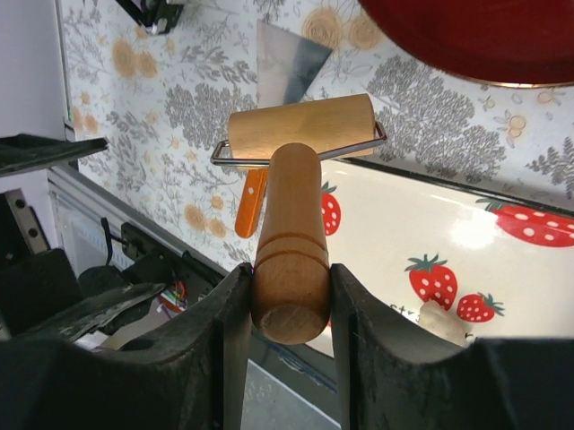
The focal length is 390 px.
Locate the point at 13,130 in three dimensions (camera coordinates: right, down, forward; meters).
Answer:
(-0.431, -0.133, 0.612)

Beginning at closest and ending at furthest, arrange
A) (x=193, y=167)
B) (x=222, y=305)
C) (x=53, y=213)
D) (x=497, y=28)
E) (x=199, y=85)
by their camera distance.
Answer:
(x=222, y=305), (x=497, y=28), (x=199, y=85), (x=193, y=167), (x=53, y=213)

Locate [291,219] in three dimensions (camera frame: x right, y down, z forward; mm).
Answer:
(2, 2, 154)

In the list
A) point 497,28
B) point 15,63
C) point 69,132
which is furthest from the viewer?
point 69,132

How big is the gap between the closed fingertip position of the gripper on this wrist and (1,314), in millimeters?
189

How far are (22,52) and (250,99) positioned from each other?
0.397 meters

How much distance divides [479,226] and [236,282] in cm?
28.3

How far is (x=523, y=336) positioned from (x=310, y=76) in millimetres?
313

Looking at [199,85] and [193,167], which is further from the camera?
[193,167]

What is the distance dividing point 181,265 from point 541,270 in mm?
466

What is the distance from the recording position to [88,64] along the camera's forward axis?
53.2 centimetres

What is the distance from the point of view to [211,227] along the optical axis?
53.4cm

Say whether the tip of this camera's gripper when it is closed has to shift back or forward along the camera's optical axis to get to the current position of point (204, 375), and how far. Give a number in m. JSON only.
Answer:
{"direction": "back", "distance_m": 0.077}

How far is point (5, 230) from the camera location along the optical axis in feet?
0.789

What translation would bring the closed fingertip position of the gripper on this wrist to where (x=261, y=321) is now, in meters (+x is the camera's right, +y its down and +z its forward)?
(-0.010, 0.015, -0.021)

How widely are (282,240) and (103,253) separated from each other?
67.7cm

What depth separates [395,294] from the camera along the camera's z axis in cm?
41.1

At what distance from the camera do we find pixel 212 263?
1.862 feet

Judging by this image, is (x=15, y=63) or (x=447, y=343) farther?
(x=15, y=63)

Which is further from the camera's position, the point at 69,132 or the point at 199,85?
the point at 69,132

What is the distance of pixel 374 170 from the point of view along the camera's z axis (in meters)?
0.364

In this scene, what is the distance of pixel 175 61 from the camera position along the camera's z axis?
1.464ft

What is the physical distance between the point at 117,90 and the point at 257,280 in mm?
484

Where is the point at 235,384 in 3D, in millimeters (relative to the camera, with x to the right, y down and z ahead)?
(-14, 48, 108)

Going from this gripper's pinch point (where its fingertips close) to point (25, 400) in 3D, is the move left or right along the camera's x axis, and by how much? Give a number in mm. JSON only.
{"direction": "left", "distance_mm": 23}

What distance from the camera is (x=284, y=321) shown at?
127 mm

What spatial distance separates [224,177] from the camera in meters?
0.479
